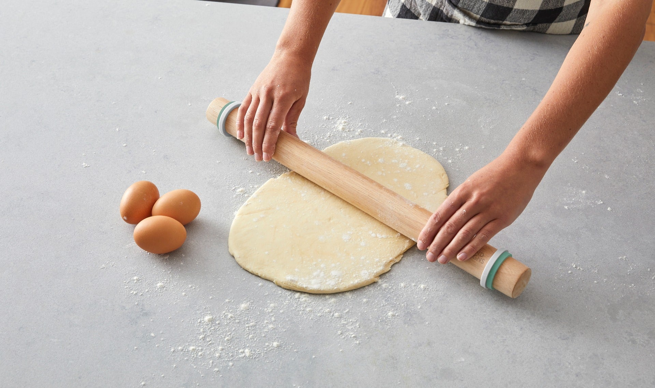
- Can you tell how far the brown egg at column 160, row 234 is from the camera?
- Approximately 70.7 cm.
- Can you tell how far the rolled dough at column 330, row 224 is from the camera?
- Approximately 76.1 cm.
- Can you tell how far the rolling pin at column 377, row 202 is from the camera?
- Approximately 74.9 cm.
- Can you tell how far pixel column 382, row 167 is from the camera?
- Approximately 82.7 cm.
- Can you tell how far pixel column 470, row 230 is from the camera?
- Approximately 69.0 cm.
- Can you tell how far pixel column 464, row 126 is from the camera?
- Approximately 90.0 cm.
